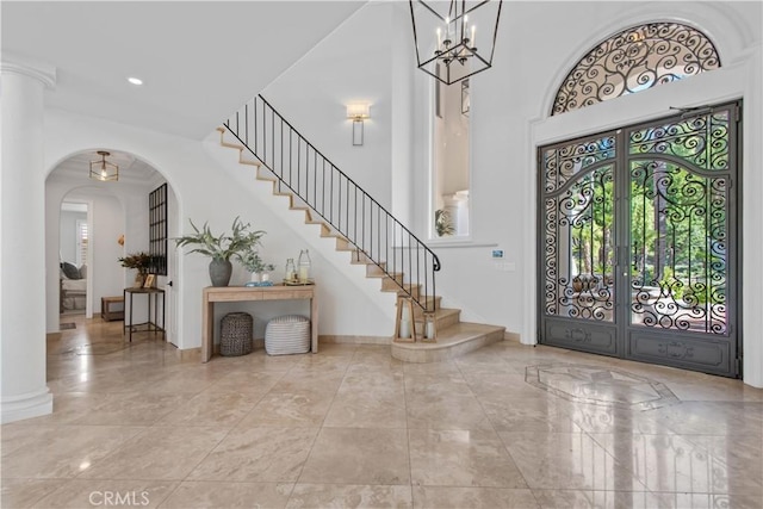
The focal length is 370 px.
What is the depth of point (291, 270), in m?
4.887
